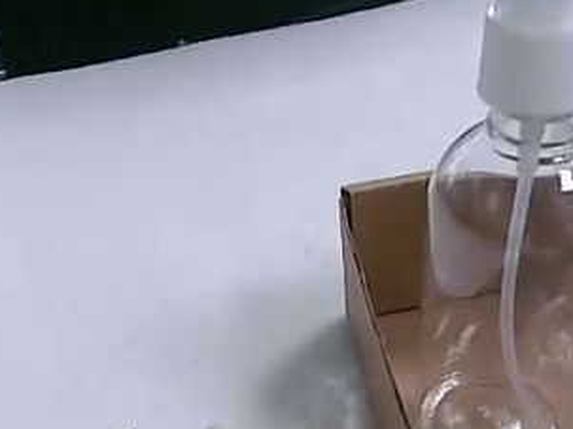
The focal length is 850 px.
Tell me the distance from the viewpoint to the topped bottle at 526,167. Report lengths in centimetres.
Roughly 22.5 centimetres.

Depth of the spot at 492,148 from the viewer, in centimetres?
Roughly 23.1 centimetres.

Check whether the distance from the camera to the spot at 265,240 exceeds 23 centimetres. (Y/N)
Y.

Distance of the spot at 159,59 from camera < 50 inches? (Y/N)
Y.

